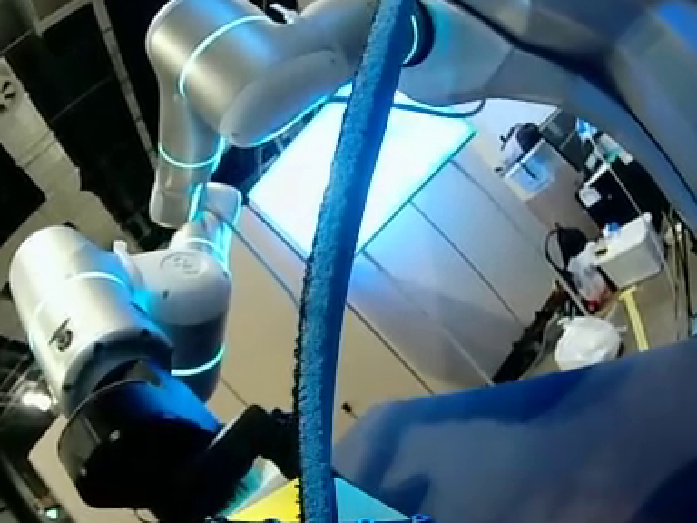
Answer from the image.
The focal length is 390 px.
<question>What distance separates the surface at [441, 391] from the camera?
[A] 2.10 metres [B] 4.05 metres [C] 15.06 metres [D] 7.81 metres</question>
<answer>[A]</answer>
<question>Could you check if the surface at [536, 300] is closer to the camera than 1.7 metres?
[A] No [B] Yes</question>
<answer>[A]</answer>
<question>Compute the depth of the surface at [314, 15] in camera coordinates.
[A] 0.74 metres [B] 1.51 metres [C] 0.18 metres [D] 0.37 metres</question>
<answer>[D]</answer>
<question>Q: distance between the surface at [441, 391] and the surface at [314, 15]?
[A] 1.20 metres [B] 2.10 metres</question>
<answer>[B]</answer>
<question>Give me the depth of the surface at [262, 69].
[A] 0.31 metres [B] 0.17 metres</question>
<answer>[A]</answer>
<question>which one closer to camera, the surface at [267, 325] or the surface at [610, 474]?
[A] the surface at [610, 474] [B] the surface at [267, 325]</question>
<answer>[A]</answer>
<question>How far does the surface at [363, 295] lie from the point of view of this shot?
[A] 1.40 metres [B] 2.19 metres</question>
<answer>[B]</answer>
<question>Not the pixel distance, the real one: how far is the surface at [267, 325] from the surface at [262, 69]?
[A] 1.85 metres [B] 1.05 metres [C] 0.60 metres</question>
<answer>[A]</answer>
